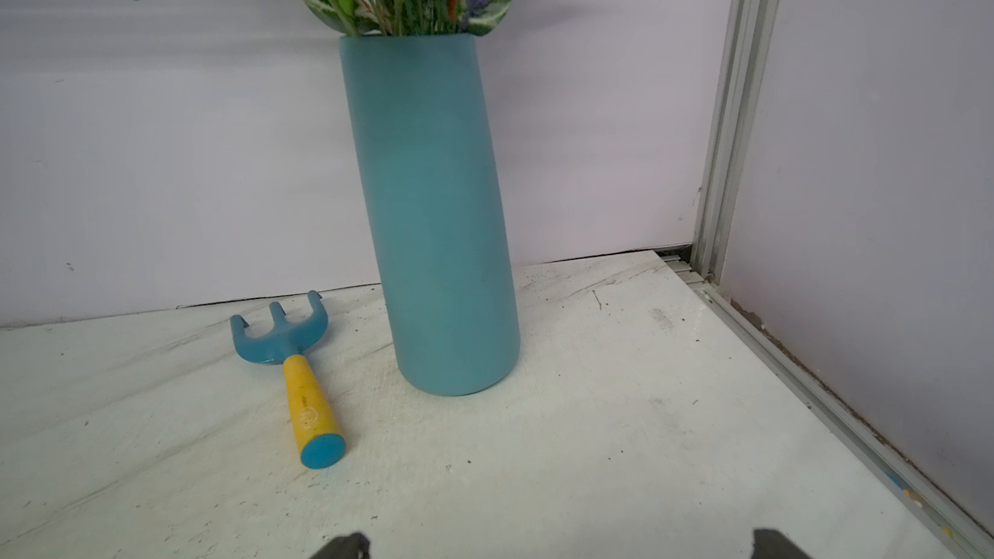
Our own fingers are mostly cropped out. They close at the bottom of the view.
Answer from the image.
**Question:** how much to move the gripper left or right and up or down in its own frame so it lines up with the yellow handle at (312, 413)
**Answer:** Left 6.2 inches; down 3.1 inches

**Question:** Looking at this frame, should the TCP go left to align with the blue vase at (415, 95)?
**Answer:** Yep

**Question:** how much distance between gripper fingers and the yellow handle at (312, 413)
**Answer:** 9.0 inches

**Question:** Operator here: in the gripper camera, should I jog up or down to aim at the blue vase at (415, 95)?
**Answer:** Up

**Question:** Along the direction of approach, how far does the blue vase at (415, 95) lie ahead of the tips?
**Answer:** 6.7 inches

